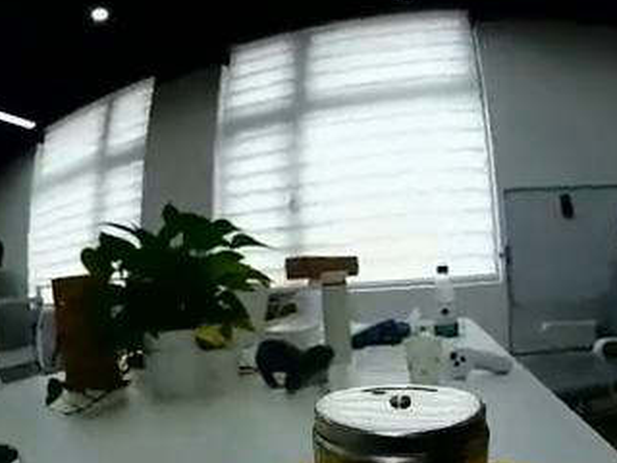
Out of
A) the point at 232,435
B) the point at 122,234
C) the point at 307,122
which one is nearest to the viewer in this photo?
the point at 232,435

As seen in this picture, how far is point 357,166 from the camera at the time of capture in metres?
2.35

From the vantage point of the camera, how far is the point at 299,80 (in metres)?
2.56

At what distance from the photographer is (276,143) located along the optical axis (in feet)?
8.35

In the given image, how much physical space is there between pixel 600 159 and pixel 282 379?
201.4 centimetres

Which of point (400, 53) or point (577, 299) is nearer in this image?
point (577, 299)

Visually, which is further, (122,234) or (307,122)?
(122,234)

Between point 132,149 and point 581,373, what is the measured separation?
3.23 meters

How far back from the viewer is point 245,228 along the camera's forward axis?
253.9 centimetres

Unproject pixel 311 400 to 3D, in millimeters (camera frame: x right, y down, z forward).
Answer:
(-3, 283, 650)

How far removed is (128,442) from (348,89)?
2328mm

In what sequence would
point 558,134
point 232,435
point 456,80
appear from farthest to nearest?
point 456,80
point 558,134
point 232,435

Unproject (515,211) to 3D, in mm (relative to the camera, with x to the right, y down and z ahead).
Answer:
(992, -121, 1788)

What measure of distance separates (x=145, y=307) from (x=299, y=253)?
5.599 feet

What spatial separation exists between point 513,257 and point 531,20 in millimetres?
1519

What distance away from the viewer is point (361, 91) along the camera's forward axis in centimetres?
240.0

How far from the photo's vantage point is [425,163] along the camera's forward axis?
2211 millimetres

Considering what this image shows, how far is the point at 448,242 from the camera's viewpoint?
2118mm

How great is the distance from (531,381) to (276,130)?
88.52 inches

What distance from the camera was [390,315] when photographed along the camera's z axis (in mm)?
2129

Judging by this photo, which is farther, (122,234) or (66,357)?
(122,234)

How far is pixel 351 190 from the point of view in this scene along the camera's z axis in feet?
7.67

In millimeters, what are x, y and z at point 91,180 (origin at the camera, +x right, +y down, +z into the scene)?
(-1875, -486, 3112)
